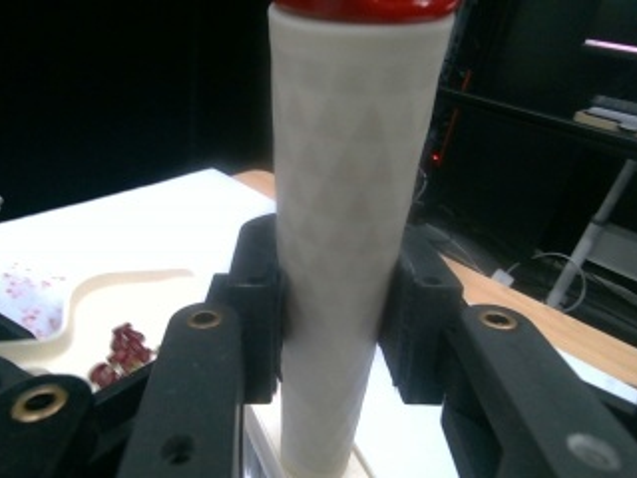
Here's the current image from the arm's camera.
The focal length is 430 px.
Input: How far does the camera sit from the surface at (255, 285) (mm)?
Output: 75
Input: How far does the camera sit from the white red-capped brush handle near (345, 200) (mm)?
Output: 70
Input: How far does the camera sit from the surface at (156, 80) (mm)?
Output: 1177
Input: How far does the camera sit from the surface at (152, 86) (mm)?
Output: 1173
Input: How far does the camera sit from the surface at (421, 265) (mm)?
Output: 82
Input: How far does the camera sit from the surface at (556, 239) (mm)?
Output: 1657
